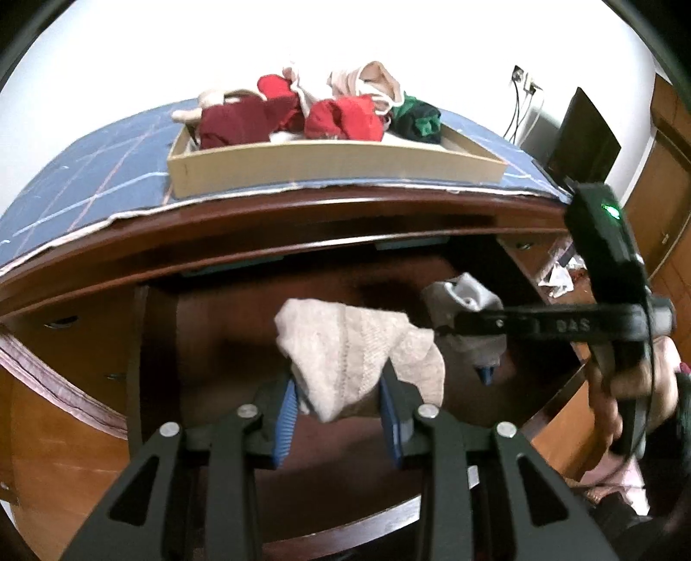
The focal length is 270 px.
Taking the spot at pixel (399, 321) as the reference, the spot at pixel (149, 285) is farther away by 2.7 inches.
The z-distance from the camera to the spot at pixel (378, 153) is 6.5 inches.
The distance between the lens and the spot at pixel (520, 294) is 10.6 inches.
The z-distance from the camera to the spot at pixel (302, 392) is 3.7 inches.
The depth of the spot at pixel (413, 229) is 8.7 inches.
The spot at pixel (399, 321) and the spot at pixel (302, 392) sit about 2.0 inches from each other.
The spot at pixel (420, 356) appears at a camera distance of 4.6 inches.
